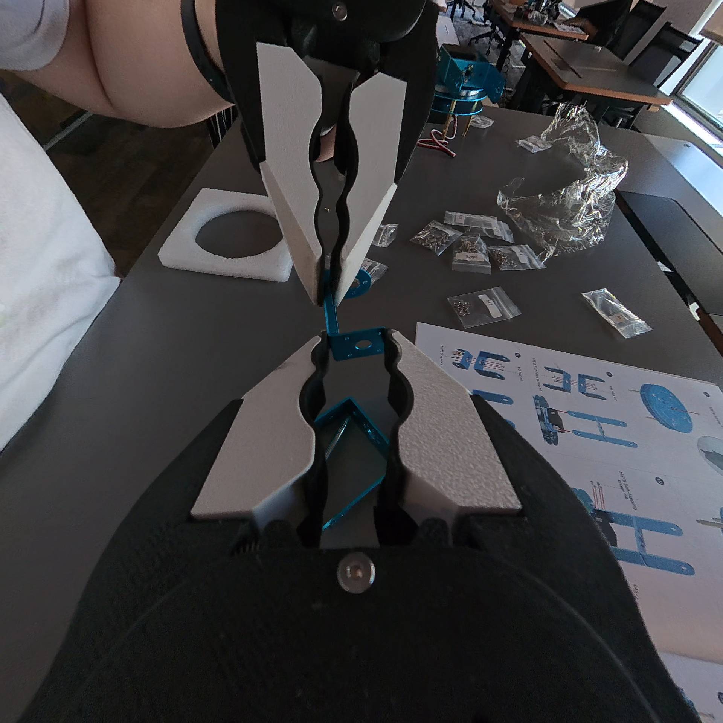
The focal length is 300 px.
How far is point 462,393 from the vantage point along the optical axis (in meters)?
0.095

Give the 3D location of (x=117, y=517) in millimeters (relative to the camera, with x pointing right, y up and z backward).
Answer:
(-142, -91, -176)

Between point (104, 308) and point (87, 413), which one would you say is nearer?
point (87, 413)

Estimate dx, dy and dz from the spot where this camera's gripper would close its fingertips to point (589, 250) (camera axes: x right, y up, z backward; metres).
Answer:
(0.286, 0.126, -0.225)

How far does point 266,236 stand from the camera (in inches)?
12.67

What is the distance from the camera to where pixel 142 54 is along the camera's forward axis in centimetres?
22.8

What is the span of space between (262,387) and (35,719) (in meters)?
0.071

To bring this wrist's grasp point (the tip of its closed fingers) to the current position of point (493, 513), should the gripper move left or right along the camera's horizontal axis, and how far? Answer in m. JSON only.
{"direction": "right", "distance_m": 0.029}

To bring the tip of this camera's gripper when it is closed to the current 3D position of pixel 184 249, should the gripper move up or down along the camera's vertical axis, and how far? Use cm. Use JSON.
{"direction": "up", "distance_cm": 9.2}

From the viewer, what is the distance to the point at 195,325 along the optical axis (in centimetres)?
25.2

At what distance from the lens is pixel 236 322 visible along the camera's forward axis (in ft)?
0.851

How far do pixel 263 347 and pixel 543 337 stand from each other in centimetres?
25.8

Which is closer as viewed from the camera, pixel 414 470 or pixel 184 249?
pixel 414 470

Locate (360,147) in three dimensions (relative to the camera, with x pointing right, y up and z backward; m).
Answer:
(0.000, 0.094, -0.134)

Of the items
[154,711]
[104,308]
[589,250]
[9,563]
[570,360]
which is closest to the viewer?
[154,711]

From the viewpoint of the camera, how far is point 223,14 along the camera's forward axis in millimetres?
112

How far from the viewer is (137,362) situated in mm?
229

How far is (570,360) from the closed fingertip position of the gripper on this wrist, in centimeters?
23.0

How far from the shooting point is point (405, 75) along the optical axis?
0.434 ft

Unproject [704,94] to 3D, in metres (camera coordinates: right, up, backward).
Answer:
(3.648, 2.839, -3.227)

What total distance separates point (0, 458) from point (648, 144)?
3.316ft

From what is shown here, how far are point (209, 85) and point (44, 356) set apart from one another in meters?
0.234

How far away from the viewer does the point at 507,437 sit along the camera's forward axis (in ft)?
0.263

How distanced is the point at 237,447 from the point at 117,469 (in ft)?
0.559

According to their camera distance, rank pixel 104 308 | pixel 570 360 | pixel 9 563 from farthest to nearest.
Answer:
pixel 570 360, pixel 104 308, pixel 9 563

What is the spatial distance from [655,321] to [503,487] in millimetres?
382
